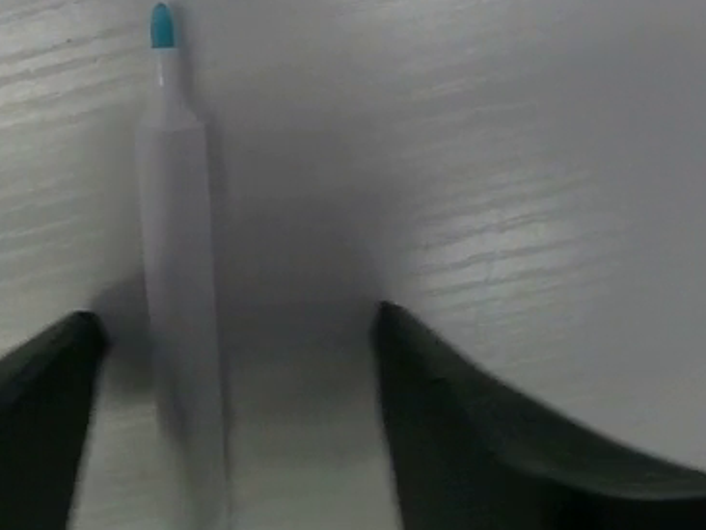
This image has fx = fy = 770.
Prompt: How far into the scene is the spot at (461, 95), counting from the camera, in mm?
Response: 141 mm

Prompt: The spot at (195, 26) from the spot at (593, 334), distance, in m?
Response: 0.098 m

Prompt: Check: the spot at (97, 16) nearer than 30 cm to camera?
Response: yes

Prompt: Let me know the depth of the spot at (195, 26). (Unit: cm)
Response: 13.0 cm

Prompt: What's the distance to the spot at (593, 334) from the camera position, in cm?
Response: 16.0 cm

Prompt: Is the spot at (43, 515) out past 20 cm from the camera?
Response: no

